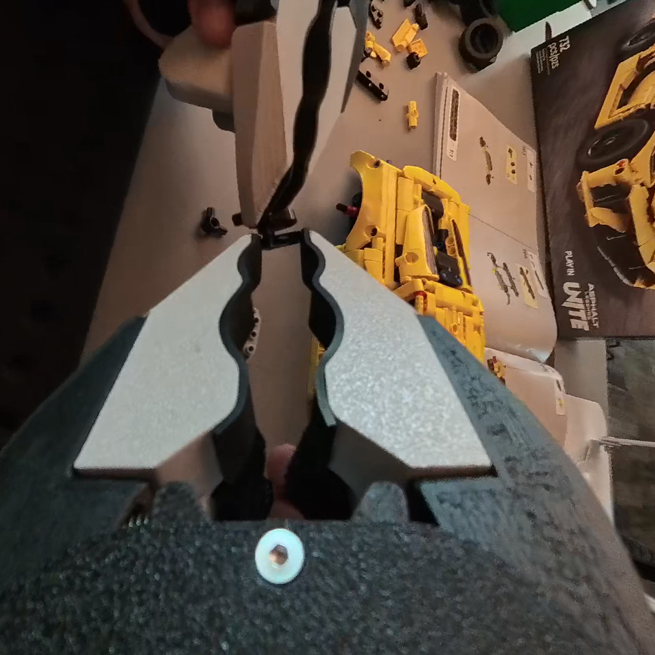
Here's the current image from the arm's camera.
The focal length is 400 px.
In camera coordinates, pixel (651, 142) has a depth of 443 millimetres.
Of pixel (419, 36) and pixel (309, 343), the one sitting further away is pixel (419, 36).
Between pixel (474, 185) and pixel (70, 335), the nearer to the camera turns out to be pixel (70, 335).
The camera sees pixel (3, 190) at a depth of 144 millimetres.
